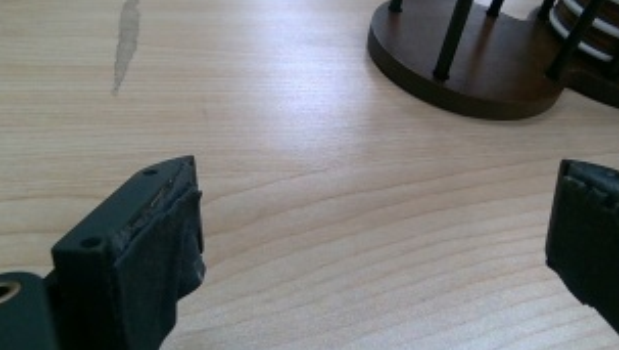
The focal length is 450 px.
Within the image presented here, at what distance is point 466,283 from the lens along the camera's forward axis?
14.2cm

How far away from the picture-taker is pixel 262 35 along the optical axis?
0.236 metres

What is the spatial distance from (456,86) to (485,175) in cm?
4.8

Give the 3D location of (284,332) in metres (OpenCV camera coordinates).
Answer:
(-0.007, 0.044, 0.124)

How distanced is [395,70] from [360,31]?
4.9 centimetres

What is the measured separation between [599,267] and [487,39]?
189 millimetres

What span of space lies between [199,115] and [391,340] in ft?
0.379

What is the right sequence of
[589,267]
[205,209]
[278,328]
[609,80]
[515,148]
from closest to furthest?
[589,267] → [278,328] → [205,209] → [515,148] → [609,80]

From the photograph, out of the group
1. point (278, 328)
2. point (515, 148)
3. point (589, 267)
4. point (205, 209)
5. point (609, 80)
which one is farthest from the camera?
point (609, 80)

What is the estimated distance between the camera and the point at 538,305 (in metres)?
0.139

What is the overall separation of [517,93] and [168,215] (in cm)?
18.4

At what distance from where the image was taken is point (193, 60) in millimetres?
212

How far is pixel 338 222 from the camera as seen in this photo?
0.154 meters

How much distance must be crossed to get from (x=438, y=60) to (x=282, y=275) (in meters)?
0.127

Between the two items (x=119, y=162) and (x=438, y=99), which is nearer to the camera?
(x=119, y=162)

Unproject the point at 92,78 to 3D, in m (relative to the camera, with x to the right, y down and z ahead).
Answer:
(-0.092, -0.041, 0.193)

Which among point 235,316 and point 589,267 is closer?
point 589,267

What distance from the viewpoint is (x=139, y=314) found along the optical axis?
7.2cm

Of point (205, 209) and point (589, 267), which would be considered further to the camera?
point (205, 209)

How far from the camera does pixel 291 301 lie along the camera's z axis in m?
0.131

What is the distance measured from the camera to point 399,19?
0.797 ft

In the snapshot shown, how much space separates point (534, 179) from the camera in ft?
0.599

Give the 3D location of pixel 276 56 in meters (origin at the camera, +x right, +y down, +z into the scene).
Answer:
(-0.016, -0.060, 0.224)
